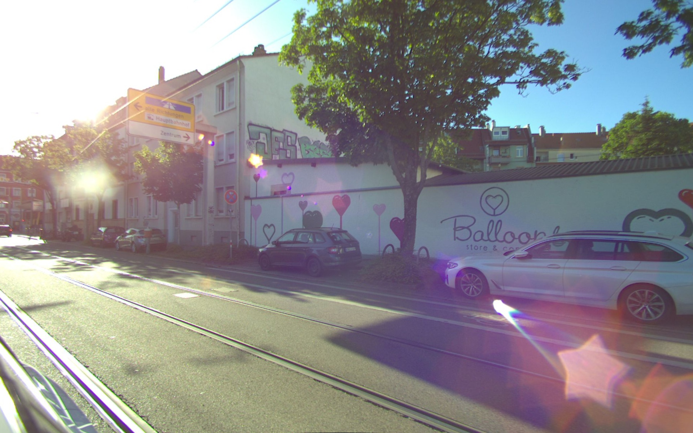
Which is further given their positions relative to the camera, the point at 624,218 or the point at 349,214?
the point at 349,214

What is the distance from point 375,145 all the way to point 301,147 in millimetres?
13162

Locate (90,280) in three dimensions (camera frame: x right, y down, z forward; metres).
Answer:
(-6.84, 1.74, 9.83)

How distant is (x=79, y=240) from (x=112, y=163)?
1080 cm

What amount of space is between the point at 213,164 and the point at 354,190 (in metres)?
8.14

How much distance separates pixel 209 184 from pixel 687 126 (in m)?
50.3

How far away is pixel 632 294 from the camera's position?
239 inches

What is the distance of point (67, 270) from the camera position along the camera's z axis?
12391 mm

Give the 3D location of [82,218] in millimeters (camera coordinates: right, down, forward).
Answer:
(-29605, 367, 41162)

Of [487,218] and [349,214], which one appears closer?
[487,218]

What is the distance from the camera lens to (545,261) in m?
7.00

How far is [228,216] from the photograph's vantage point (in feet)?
70.3

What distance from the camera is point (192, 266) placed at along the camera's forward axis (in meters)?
15.1

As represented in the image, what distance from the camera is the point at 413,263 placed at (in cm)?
968

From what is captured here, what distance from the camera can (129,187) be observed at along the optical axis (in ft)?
103

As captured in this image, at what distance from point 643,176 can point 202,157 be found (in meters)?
17.9

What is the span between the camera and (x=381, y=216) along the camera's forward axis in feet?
45.7

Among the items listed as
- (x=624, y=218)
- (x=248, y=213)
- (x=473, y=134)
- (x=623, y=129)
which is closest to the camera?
(x=624, y=218)

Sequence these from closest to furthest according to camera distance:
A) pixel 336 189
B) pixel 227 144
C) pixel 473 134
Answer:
1. pixel 473 134
2. pixel 336 189
3. pixel 227 144

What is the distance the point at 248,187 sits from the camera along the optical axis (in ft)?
66.5

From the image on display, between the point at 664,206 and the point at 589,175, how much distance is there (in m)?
1.68

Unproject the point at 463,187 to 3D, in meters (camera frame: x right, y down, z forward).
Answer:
(4.00, -0.88, 11.80)

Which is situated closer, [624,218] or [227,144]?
[624,218]
